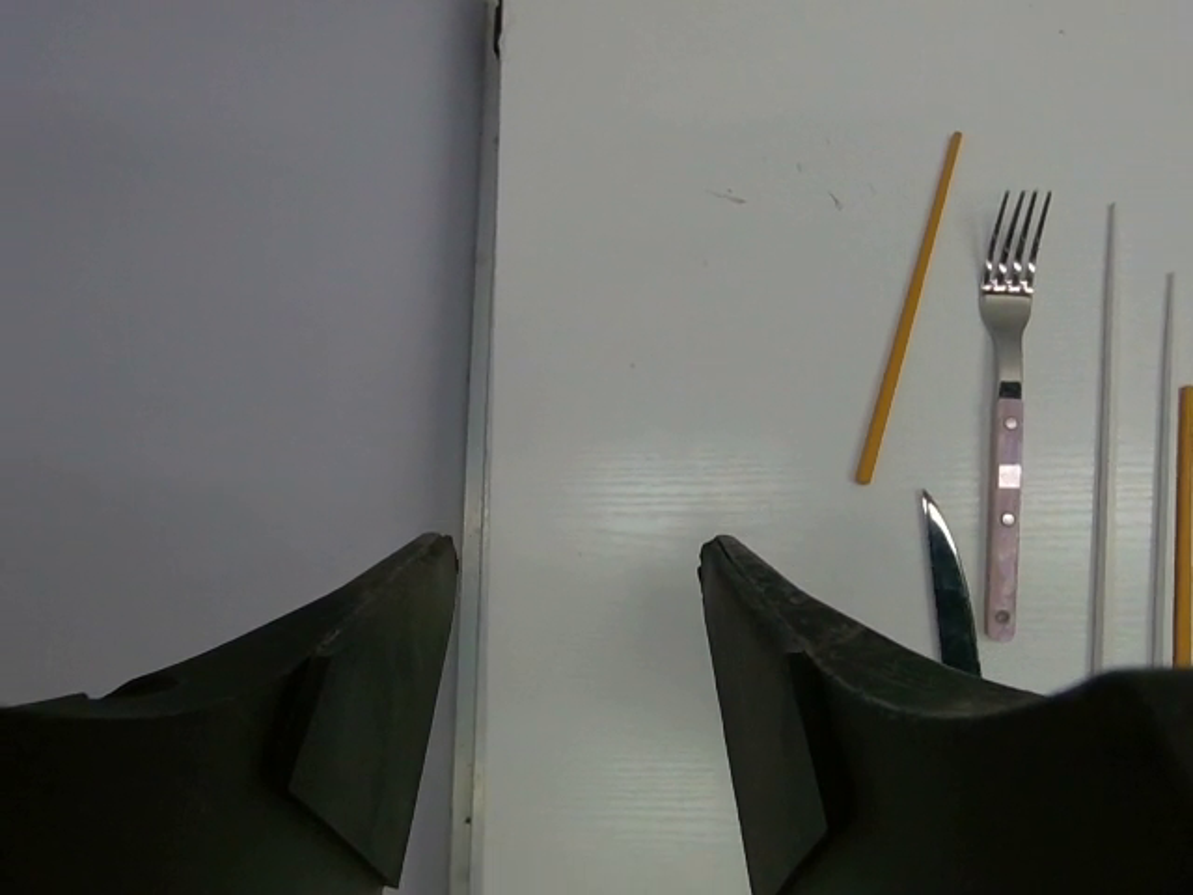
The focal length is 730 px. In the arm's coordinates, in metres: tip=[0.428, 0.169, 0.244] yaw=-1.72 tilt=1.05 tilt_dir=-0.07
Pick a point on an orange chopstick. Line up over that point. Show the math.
Orange chopstick: pixel (897, 355)
Spot straight below the gripper: (656, 558)
Offset right in the image ≈ 0.124 m
Offset up in the image ≈ 0.099 m
Image right, in the arm's axes = (cos(yaw), sin(yaw)) = (cos(-1.72), sin(-1.72)) = (-0.149, -0.989)
Image up, in the arm's axes = (-sin(yaw), cos(yaw)) = (0.989, -0.149)
Move = offset right × image right + offset up × image up = 0.124 × (-0.149, -0.989) + 0.099 × (0.989, -0.149) = (0.079, -0.137) m
Goal = tip + move = (0.428, 0.169) + (0.079, -0.137) = (0.507, 0.032) m
Distance to move = √(0.079² + (-0.137)²) = 0.158 m
Lined up already (within 0.02 m)? 0.158 ≥ 0.02, so no
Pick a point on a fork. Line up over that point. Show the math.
Fork: pixel (1009, 280)
Spot straight below the gripper: (656, 558)
Offset right in the image ≈ 0.179 m
Offset up in the image ≈ 0.134 m
Image right, in the arm's axes = (cos(yaw), sin(yaw)) = (cos(-1.72), sin(-1.72)) = (-0.149, -0.989)
Image up, in the arm's axes = (-sin(yaw), cos(yaw)) = (0.989, -0.149)
Move = offset right × image right + offset up × image up = 0.179 × (-0.149, -0.989) + 0.134 × (0.989, -0.149) = (0.106, -0.197) m
Goal = tip + move = (0.428, 0.169) + (0.106, -0.197) = (0.534, -0.028) m
Distance to move = √(0.106² + (-0.197)²) = 0.224 m
Lined up already (within 0.02 m)? 0.224 ≥ 0.02, so no
